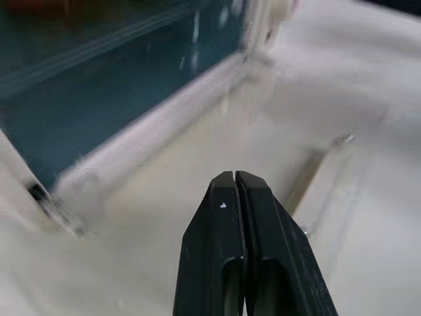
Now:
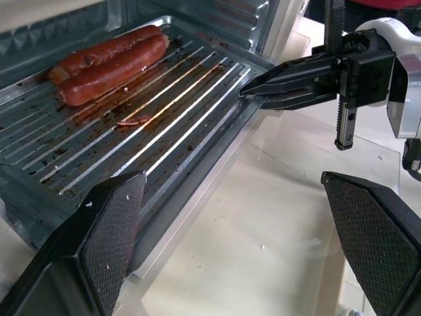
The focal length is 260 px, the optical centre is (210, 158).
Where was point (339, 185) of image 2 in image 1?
on the gripper
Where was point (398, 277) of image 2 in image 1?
on the gripper
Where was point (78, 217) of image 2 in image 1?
on the gripper
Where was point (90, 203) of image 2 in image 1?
on the gripper
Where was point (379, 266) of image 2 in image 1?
on the gripper
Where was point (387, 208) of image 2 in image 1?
on the gripper
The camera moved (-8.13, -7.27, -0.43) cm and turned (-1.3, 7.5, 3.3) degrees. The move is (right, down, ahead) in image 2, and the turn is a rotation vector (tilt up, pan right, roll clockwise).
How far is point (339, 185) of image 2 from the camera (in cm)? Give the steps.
Match in image 1: it moves with the camera, so can't triangulate
Depth: about 9.0 cm
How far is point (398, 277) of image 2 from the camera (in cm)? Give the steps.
Match in image 1: it moves with the camera, so can't triangulate
Depth: about 6.2 cm
